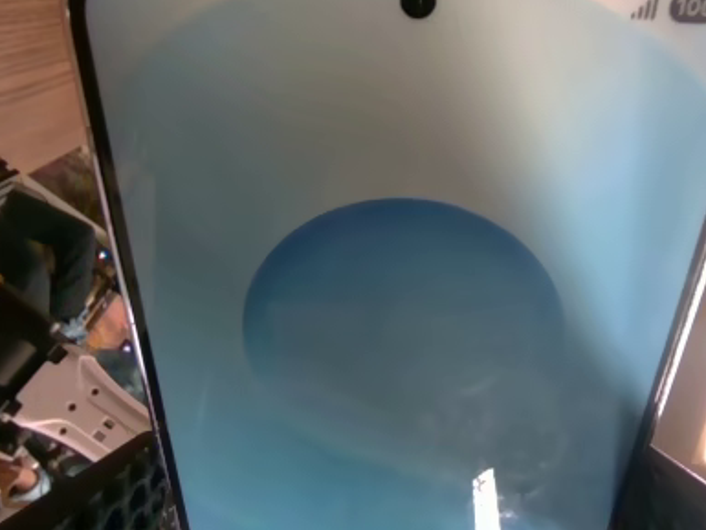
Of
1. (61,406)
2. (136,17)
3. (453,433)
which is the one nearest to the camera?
(136,17)

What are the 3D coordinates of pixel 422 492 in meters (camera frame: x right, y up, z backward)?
(0.011, -0.034, -0.088)

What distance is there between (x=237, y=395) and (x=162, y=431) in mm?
13

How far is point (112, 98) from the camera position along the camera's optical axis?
6.7cm

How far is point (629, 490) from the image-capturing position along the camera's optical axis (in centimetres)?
8.4

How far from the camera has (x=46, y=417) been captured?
0.462 m

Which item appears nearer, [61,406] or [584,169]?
[584,169]

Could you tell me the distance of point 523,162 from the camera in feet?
0.216

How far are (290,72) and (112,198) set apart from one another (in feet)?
0.088

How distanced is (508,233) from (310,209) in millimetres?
24

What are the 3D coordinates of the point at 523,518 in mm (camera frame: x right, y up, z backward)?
(26, -38, -88)

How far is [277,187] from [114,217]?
21mm

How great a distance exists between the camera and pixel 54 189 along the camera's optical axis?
7.224 feet

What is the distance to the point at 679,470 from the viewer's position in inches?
2.98

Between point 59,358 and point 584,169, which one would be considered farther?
point 59,358

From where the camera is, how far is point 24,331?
48.5 centimetres

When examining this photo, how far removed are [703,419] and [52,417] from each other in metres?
2.757

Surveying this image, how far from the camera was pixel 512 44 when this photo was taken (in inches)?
2.36

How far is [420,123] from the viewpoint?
0.213ft

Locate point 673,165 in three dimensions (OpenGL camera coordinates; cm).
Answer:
(3.6, 1.1, -6.4)

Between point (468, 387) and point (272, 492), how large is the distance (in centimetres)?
3.5

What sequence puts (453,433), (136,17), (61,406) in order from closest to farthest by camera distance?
1. (136,17)
2. (453,433)
3. (61,406)
